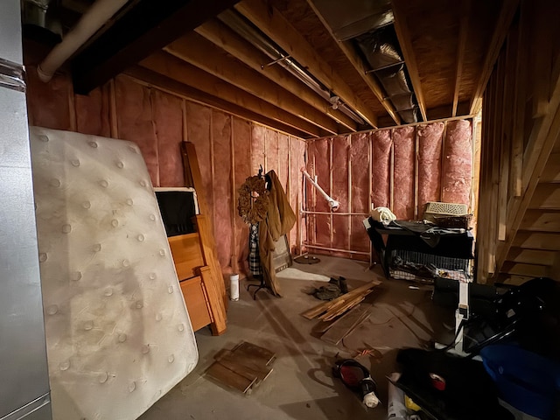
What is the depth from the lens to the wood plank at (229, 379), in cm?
171.4
